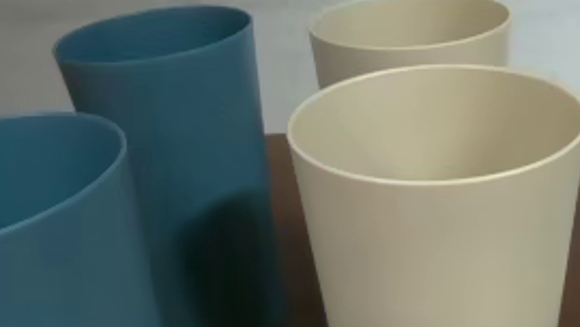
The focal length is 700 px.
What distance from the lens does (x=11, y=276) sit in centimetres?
18.2

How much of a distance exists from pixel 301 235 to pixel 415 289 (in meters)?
0.288

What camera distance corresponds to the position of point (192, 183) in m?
0.324

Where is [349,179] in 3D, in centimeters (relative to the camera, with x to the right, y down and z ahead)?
(1.6, 0.4, 18.1)

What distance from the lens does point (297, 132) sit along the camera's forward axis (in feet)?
0.708

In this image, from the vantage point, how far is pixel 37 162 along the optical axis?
10.03 inches

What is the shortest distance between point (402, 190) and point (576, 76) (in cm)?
48.1

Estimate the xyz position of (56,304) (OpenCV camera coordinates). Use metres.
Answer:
(-0.060, 0.037, 0.192)

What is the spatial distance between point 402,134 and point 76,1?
434 millimetres

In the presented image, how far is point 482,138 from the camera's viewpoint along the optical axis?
0.811ft

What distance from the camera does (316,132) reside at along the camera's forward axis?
22.9cm

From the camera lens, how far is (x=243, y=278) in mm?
360

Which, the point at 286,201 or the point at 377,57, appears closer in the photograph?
the point at 377,57

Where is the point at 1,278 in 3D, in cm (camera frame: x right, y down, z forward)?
(-7.0, 2.9, 18.1)

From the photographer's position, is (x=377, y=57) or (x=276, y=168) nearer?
(x=377, y=57)

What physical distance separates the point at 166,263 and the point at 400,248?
18.9cm

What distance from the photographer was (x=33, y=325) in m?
0.190

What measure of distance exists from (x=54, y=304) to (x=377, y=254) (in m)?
0.086

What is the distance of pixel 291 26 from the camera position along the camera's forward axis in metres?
0.600

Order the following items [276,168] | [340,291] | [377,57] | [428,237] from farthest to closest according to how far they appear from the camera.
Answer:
[276,168]
[377,57]
[340,291]
[428,237]

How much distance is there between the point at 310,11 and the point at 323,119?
0.378m

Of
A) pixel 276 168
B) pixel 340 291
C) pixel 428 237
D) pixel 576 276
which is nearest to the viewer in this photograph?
pixel 428 237

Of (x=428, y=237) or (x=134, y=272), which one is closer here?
(x=428, y=237)
